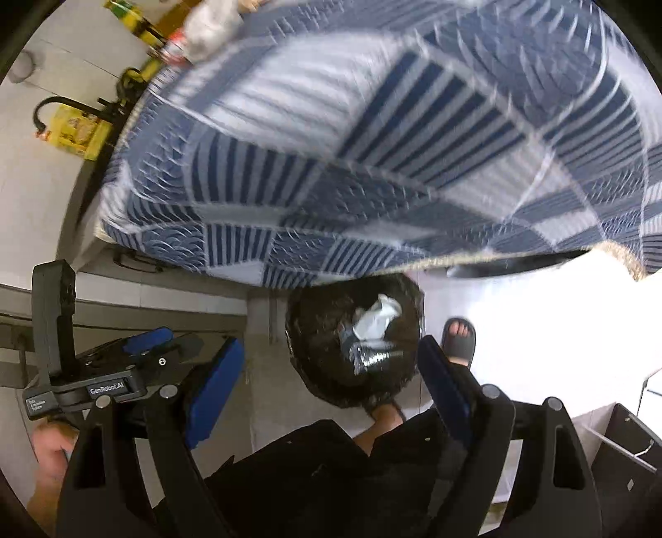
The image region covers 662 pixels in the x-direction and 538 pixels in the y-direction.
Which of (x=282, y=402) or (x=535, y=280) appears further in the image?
(x=282, y=402)

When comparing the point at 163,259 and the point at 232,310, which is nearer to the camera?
the point at 163,259

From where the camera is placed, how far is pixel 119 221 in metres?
0.17

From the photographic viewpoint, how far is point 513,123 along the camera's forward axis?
7.3cm

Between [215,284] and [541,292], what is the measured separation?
4.120ft

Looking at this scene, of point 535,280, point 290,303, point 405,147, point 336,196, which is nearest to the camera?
point 405,147

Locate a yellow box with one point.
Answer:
(78, 132)

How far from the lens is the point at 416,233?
245 mm

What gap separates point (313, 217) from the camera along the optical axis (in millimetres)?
212

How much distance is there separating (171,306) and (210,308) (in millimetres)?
197

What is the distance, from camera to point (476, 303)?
0.76m

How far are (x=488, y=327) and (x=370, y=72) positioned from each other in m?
0.88

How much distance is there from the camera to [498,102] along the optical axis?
66 millimetres

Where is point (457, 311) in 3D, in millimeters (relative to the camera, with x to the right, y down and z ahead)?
(443, 128, 787)

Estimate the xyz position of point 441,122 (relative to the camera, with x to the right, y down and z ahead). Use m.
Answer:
(0.047, -0.064, 0.085)

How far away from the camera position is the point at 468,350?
2.334ft

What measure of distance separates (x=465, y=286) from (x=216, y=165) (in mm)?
859

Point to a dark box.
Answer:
[619, 458]

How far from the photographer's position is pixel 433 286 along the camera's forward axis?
83.5 centimetres
